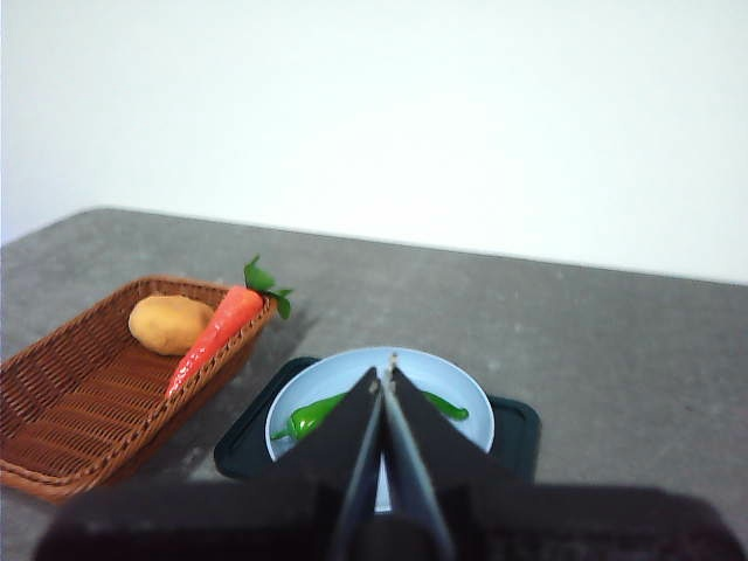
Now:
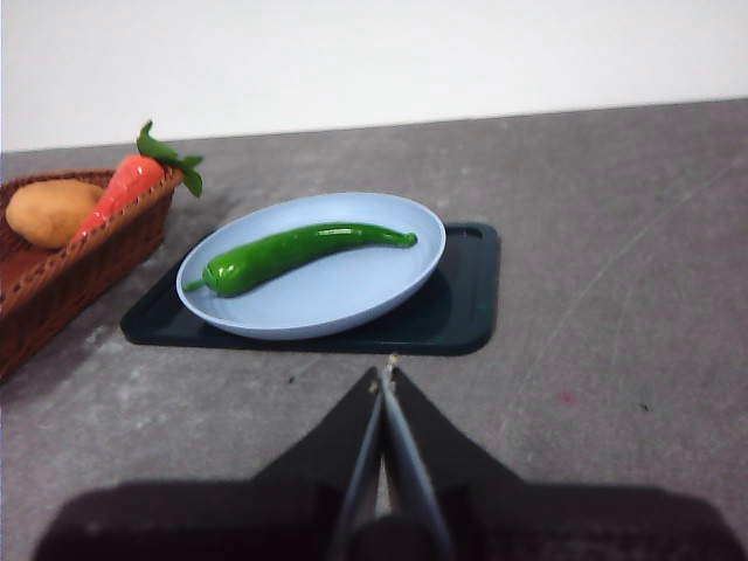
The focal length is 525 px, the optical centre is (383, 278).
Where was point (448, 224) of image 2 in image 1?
[495, 401]
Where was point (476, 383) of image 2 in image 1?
out of view
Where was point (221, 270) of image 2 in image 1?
[302, 424]
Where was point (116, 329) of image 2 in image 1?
[209, 454]
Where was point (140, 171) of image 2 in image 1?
[244, 302]
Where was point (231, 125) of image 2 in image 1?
[314, 224]
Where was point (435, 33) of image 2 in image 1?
[508, 184]
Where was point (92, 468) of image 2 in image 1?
out of view
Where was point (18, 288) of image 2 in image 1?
[146, 426]
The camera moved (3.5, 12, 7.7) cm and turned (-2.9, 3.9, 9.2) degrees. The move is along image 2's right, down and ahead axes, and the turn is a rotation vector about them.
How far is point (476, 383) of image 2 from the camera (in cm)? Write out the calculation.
Same point in image 1: out of view, so can't triangulate
Estimated depth ≈ 29.7 cm
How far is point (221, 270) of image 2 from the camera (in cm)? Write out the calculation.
Same point in image 1: (302, 424)
Lens distortion: small
Corrected for the turn = (302, 424) rotated by (2.9, -3.9, -9.2) degrees = (289, 411)
Disparity in y = 411 − 270 = 141 px
Pixels from centre = 411 − 278 = 133 px
Depth = (focal length × move down − pixels from centre × move ahead) / disparity = (525 × 12 − 133 × 7.7) / 141 = (6300 − 1024.1) / 141 = 5275.9 / 141 = 37.4 cm
